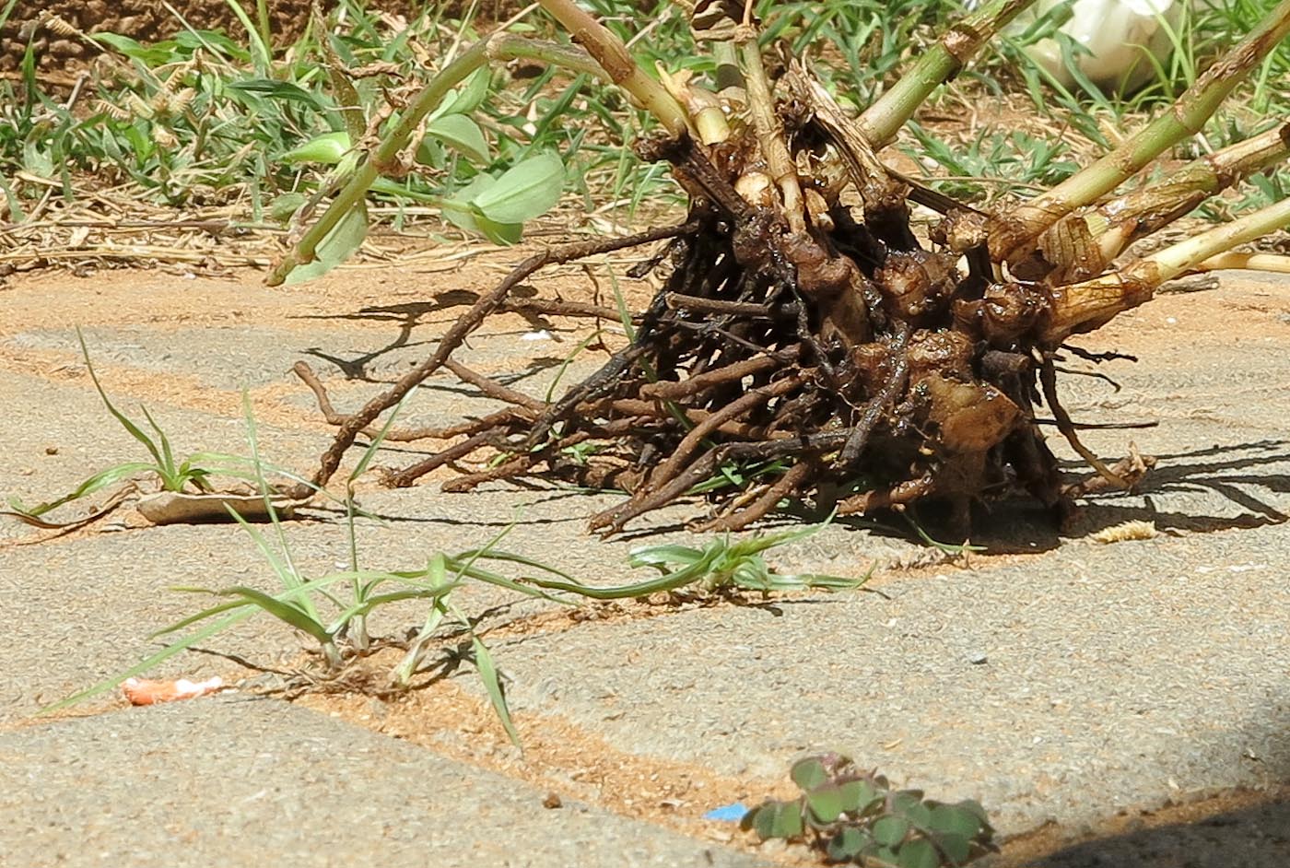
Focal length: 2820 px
Give the true size of the clump of grass seen at <438, 590> along its longest axis. I need it in millimeters.
About 193 millimeters, I think.
Distance of the brown root seen at <793, 355> from the lens, in millimeters?
Its depth is about 749 millimeters.
Distance, the brown root seen at <793, 355> to the green plant stem seen at <416, 116>, in millimeters?
Just about 136 millimeters.
The length of the brown root seen at <793, 355> is what, in millimeters?
Somewhere around 221 millimeters.
What's nearer the camera in this picture, the grass blade seen at <147, 663> or the green leaf seen at <115, 410>?
Looks like the grass blade.
Q: distance between the clump of grass seen at <438, 590> and the green leaf seen at <115, 410>, in millimeters?
Close to 173 millimeters.
ok so the clump of grass seen at <438, 590> and the green plant stem seen at <416, 116>, which one is further away from the camera in this shot
The green plant stem is more distant.
